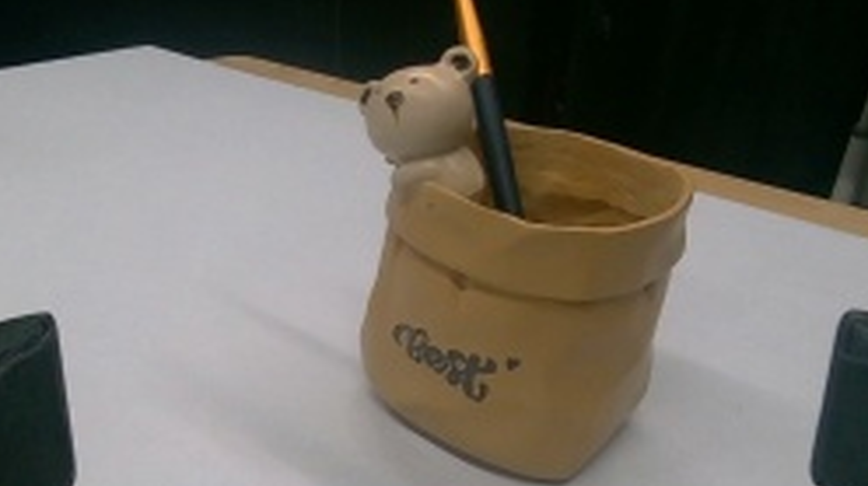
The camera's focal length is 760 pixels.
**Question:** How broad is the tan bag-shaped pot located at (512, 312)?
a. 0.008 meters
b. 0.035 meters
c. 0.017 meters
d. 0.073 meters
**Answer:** d. 0.073 meters

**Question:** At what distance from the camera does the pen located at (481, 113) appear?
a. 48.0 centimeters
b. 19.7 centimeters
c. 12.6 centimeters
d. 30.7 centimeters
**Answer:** b. 19.7 centimeters

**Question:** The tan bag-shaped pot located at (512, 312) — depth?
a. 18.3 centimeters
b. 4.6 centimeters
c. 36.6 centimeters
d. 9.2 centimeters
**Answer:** a. 18.3 centimeters

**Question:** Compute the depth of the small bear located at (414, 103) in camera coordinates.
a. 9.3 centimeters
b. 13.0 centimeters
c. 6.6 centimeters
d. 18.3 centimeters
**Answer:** d. 18.3 centimeters

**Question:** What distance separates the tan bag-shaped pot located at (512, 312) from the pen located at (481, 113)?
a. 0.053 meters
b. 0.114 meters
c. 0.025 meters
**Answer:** a. 0.053 meters

